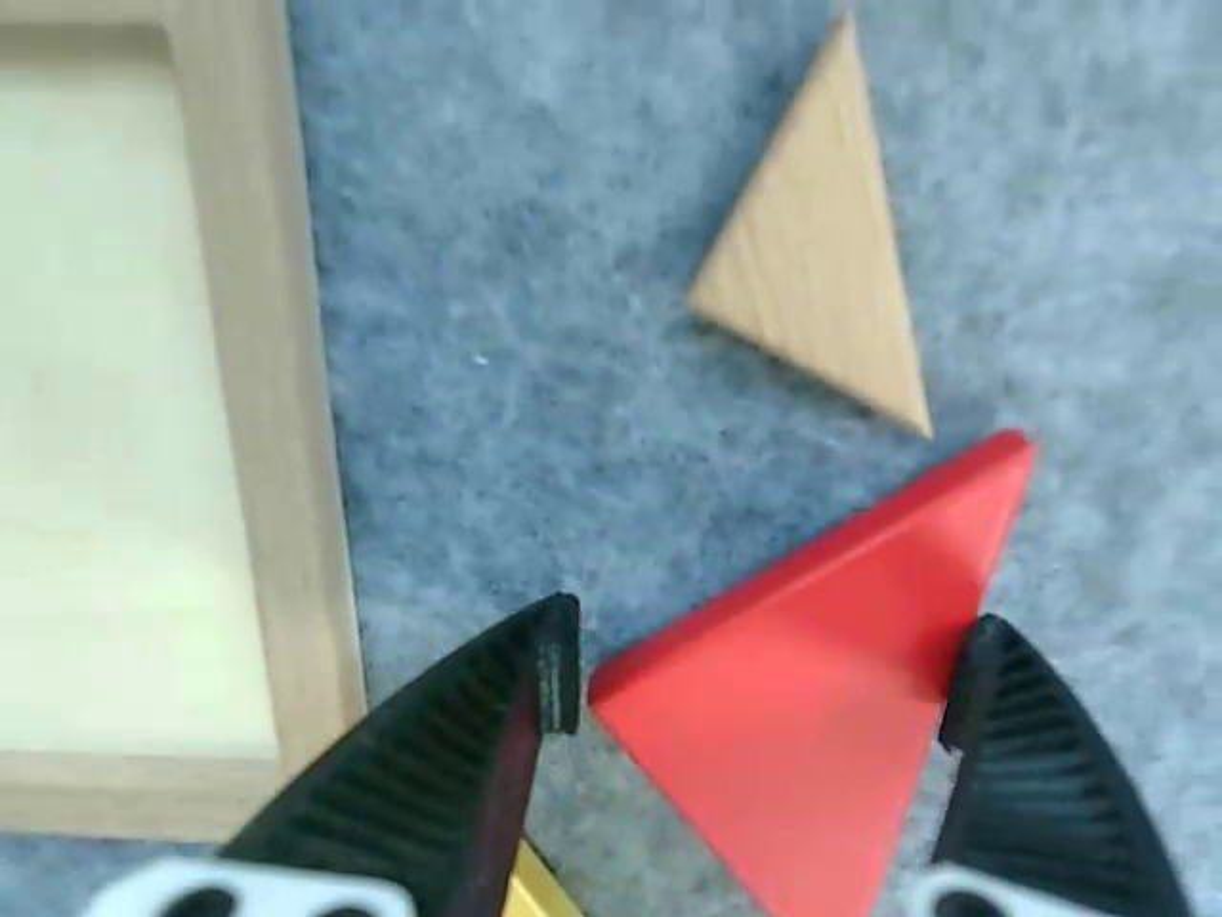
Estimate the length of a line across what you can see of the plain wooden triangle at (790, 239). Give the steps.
Real size ≈ 2.1 cm
Edges: (704, 256), (890, 221)
Size in pixels = √((890 − 704)² + (256 − 221)²) = 189 px
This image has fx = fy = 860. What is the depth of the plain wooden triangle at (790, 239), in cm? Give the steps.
Depth = focal length × real size / size in pixels = 860 × 2.1 / 189 = 9.6 cm
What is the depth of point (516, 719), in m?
0.099
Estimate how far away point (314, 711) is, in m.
0.123
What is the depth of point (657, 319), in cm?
11.1
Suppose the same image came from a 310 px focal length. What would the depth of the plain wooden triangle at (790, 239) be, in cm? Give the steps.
Depth = focal length × real size / size in pixels = 310 × 2.1 / 189 = 3.4 cm
